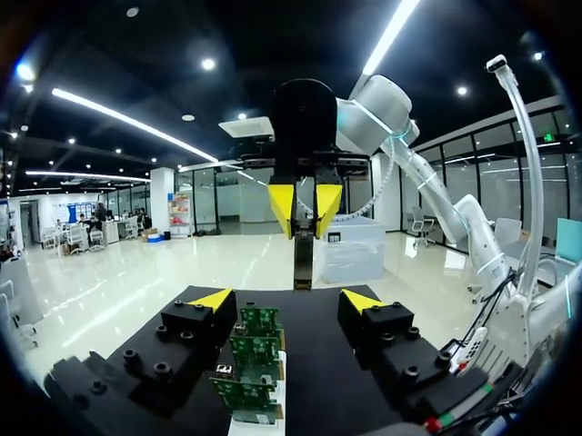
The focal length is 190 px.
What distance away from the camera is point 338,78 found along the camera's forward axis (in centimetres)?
206.2

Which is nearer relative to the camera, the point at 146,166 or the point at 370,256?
the point at 370,256

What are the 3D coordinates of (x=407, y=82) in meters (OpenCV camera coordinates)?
(1.690, -2.049, 1.870)

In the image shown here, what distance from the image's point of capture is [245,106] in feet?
9.099

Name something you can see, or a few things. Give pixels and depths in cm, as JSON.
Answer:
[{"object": "optical module", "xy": [302, 260], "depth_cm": 13.8}]

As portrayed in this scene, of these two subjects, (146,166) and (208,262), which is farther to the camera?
(146,166)

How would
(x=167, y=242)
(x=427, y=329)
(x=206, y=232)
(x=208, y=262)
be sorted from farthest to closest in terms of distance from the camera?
(x=206, y=232), (x=167, y=242), (x=208, y=262), (x=427, y=329)

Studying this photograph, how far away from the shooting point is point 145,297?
1.768 meters

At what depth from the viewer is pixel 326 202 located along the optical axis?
15.3 centimetres

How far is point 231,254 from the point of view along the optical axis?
3785 mm

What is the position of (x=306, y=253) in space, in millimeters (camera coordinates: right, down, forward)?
(9, 24, 139)

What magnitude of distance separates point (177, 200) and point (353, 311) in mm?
6436

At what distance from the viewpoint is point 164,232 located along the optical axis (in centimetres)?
506.8

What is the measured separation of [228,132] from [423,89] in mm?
3667

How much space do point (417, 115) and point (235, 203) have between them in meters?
5.375

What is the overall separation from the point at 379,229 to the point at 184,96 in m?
3.427

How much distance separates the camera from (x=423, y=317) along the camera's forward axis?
1.378 metres

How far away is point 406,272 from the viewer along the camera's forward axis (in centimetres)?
253.3
